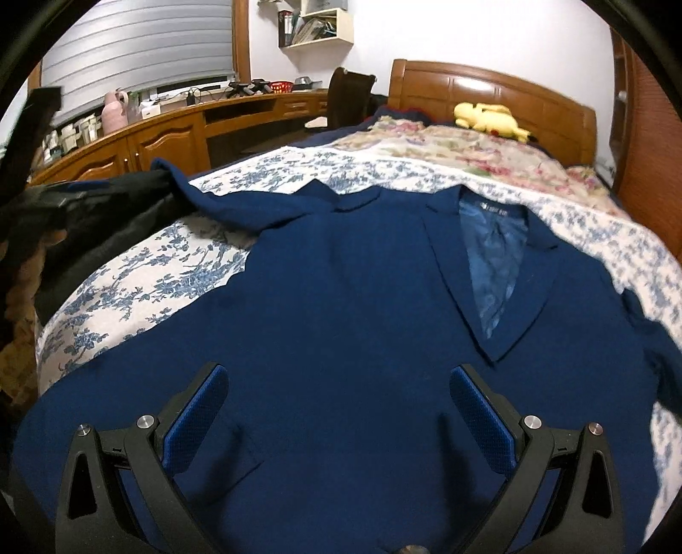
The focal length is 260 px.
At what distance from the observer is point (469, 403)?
89mm

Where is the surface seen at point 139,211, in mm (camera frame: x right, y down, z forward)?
(-289, -114, 288)

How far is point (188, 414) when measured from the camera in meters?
0.069

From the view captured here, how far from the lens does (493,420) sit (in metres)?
0.070

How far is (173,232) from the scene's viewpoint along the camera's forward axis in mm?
289

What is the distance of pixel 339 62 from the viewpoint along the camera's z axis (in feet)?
4.920

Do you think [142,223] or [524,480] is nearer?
[524,480]

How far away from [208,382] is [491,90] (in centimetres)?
198.0

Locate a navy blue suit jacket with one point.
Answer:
[362, 298]

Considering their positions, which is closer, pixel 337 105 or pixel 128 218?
pixel 128 218

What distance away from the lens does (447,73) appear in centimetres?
122.6

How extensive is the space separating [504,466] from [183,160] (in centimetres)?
132.9

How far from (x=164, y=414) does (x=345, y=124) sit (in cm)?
155.9

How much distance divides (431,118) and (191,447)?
189.7cm

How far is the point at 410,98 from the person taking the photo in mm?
1417

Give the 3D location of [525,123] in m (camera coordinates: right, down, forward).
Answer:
(1.165, -1.064, 1.138)

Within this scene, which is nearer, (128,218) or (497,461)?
(497,461)

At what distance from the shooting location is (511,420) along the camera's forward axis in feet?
0.216

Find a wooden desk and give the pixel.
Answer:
(171, 137)
